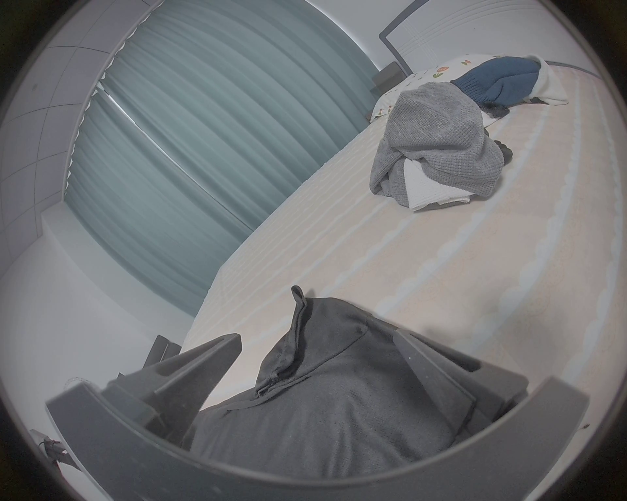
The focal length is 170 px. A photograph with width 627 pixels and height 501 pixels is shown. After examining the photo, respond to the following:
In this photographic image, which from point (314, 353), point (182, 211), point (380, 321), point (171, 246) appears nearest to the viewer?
point (380, 321)

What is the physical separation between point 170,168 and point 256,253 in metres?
1.243

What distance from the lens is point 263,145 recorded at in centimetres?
110.0

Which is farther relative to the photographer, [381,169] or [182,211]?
[182,211]

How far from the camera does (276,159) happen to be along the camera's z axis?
3.818ft

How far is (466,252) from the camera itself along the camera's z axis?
0.125m

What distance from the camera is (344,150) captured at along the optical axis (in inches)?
31.85

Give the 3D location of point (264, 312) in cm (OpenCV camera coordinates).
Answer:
(-9.7, 12.3, 31.7)

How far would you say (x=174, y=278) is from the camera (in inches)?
63.13

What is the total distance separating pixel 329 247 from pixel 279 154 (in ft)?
3.753

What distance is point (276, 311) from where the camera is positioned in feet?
0.944

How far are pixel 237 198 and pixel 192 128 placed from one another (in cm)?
68.1

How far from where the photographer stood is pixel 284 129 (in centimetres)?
106.1

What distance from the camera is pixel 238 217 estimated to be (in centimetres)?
135.7

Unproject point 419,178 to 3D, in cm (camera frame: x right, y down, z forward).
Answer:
(13.5, -9.2, 18.4)

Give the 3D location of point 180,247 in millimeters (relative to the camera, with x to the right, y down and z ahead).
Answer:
(-1329, -30, 1426)

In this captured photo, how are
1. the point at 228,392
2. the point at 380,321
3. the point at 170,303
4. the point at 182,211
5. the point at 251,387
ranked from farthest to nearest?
the point at 170,303 > the point at 182,211 > the point at 228,392 > the point at 251,387 > the point at 380,321

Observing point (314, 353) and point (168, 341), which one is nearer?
point (314, 353)

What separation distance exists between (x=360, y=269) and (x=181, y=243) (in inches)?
71.05

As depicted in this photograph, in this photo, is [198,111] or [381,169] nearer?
[381,169]

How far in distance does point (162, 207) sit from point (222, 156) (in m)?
0.774

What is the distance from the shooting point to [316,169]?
123.3 centimetres

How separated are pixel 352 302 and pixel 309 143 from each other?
50.36 inches
